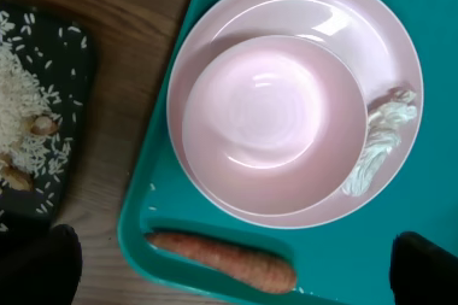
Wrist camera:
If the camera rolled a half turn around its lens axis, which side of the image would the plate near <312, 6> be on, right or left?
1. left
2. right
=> 1
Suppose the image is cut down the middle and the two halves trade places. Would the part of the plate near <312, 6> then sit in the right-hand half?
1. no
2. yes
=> 1
